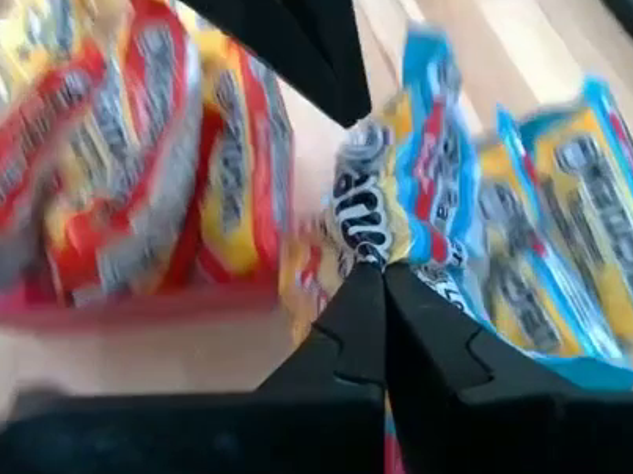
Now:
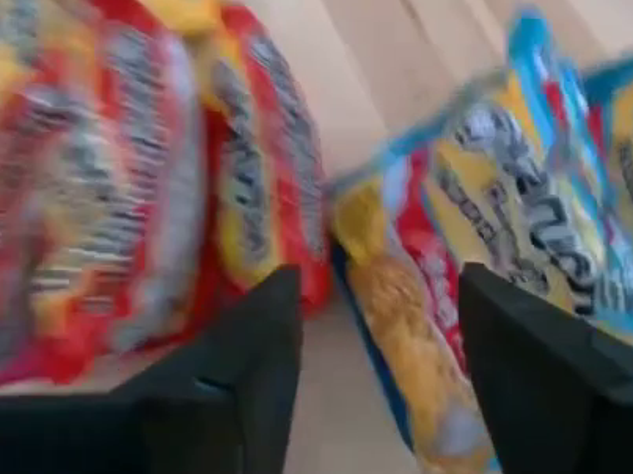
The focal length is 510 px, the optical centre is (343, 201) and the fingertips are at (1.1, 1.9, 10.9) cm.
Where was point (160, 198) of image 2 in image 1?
[162, 154]
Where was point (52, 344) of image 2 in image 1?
[61, 255]
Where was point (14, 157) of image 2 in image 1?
[43, 121]
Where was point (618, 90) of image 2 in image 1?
[539, 136]
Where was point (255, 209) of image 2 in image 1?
[235, 188]
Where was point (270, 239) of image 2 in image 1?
[244, 213]
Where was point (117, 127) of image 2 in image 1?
[137, 96]
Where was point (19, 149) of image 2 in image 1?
[48, 116]
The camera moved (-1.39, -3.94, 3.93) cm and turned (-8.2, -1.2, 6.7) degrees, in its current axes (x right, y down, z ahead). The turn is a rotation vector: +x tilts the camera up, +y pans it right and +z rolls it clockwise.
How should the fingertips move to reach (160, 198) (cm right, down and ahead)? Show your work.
In image 1: (162, 154)
Lens distortion: small
Corrected for the turn = (162, 154) rotated by (8.2, 1.2, -6.7) degrees = (162, 101)
Shift in y = 101 - 198 = -97 px
Pixels from centre = 101 - 201 = -100 px
Depth = (focal length * move down - pixels from centre * move ahead) / shift = (510 * (-3.94) - (-100) * 3.93) / (-97) = (-2009.4 - (-393)) / (-97) = -1616.4 / (-97) = 16.7 cm
Right of the camera = (x - centre x) * depth / focal length = (160 - 343) * 16.7 / 510 = -6.0 cm
Down from the camera = (y - centre y) * depth / focal length = (198 - 201) * 16.7 / 510 = -0.1 cm
From the fingertips = (right, down, depth) - fingertips = (-6.0, -0.1, 16.7) - (1.1, 1.9, 10.9) = (-7.1, -2.0, 5.8) cm
Between the fingers? no
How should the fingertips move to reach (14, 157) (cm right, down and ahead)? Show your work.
In image 1: (43, 121)
Lens distortion: small
Corrected for the turn = (43, 121) rotated by (8.2, 1.2, -6.7) degrees = (37, 82)
Shift in y = 82 - 157 = -75 px
Pixels from centre = 82 - 201 = -119 px
Depth = (focal length * move down - pixels from centre * move ahead) / shift = (510 * (-3.94) - (-119) * 3.93) / (-75) = (-2009.4 - (-467.67)) / (-75) = -1541.73 / (-75) = 20.6 cm
Right of the camera = (x - centre x) * depth / focal length = (14 - 343) * 20.6 / 510 = -13.3 cm
Down from the camera = (y - centre y) * depth / focal length = (157 - 201) * 20.6 / 510 = -1.8 cm
From the fingertips = (right, down, depth) - fingertips = (-13.3, -1.8, 20.6) - (1.1, 1.9, 10.9) = (-14.4, -3.7, 9.7) cm
Between the fingers? no
